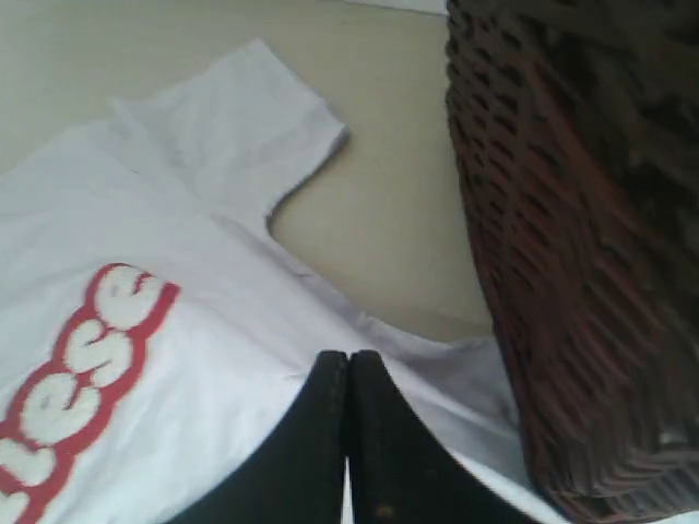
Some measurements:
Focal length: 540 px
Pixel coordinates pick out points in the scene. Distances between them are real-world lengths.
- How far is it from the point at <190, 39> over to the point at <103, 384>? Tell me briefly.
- Around 34.6 cm, point to point.
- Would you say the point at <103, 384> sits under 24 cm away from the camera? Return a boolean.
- false
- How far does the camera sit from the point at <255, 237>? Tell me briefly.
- It's roughly 36.5 cm from the lens.
